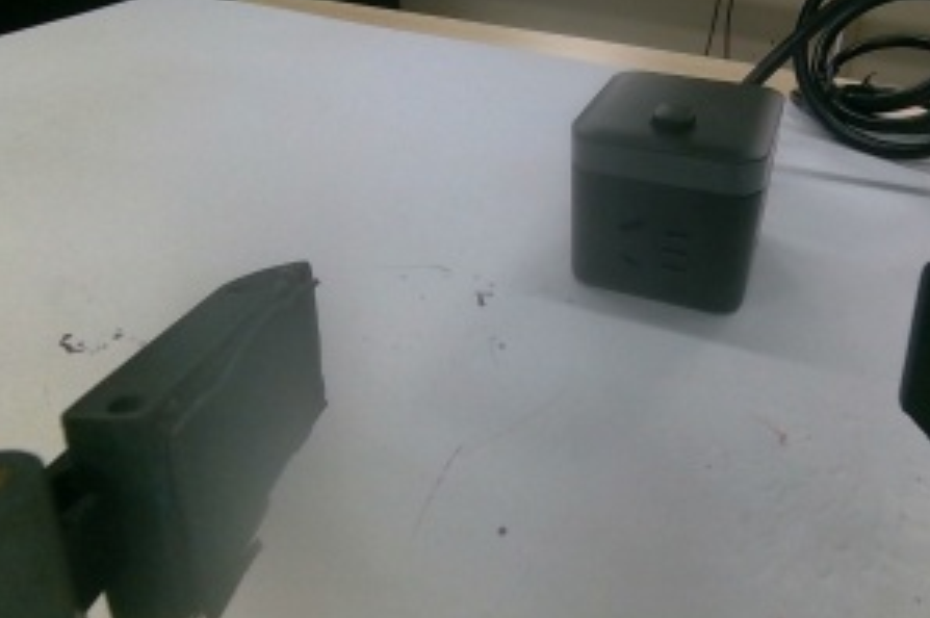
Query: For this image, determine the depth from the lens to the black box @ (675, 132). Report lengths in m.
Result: 0.200 m
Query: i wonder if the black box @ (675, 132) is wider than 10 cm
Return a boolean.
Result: False
